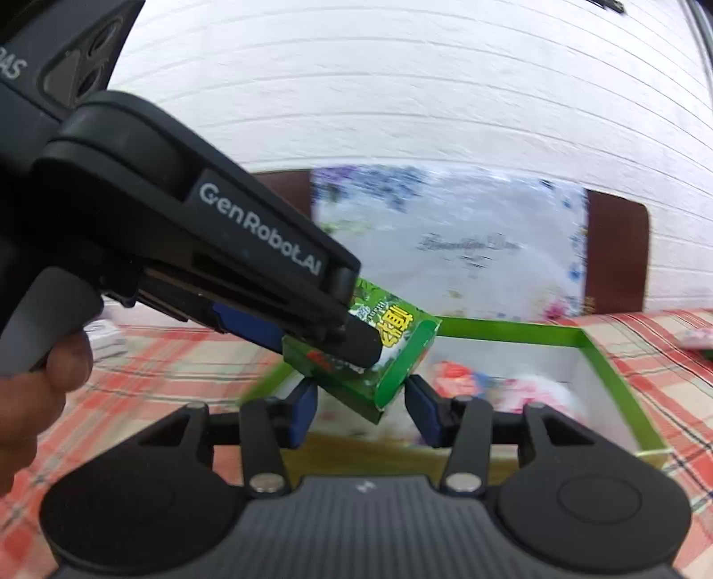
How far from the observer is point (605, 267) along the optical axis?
514 mm

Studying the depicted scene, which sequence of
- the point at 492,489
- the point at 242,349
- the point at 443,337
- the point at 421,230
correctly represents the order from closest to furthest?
1. the point at 492,489
2. the point at 443,337
3. the point at 242,349
4. the point at 421,230

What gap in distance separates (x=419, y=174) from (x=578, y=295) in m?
0.365

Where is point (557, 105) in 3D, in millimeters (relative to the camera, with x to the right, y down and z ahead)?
(355, -376, 453)

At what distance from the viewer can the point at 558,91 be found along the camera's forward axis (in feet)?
1.458

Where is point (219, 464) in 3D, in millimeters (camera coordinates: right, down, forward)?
(-110, 118, 213)

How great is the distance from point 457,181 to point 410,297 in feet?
0.645

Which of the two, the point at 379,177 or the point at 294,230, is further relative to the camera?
the point at 379,177

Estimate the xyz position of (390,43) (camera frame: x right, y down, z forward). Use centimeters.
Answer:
(4.1, -44.2, 42.1)

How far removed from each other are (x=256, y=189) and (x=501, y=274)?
1.647 ft

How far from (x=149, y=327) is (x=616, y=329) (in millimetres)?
819

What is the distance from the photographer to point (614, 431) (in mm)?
189

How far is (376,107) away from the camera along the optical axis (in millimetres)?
455

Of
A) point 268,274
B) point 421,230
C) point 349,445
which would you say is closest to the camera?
point 268,274

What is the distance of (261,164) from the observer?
0.472 meters

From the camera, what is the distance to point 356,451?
0.160 meters

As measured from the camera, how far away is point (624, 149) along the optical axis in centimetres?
47.3

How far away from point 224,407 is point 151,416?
78 millimetres

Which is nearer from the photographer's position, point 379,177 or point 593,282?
point 379,177

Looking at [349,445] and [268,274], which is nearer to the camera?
[268,274]

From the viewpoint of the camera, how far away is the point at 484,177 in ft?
1.546

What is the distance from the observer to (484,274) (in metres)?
0.508

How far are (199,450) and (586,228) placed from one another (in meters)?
0.642
